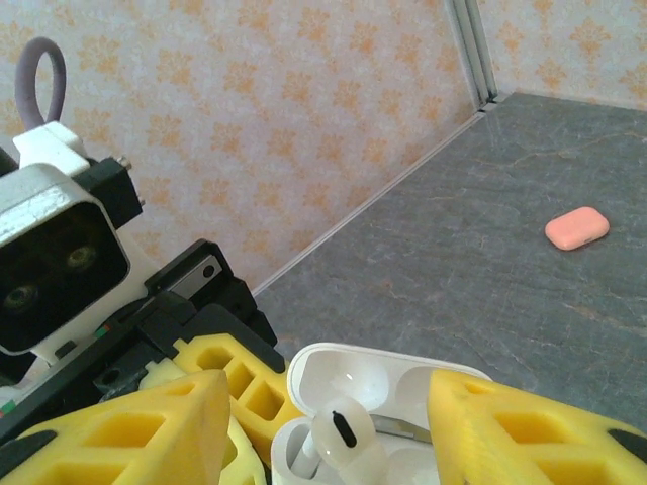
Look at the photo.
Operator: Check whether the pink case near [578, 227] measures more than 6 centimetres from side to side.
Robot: No
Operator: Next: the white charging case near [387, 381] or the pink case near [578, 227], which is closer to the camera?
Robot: Between the white charging case near [387, 381] and the pink case near [578, 227], the lens is nearest to the white charging case.
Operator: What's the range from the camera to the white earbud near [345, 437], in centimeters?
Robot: The depth at the white earbud near [345, 437] is 9.8 centimetres.
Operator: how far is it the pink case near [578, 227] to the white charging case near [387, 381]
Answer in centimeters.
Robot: Measured point to point, the pink case near [578, 227] and the white charging case near [387, 381] are 43.5 centimetres apart.
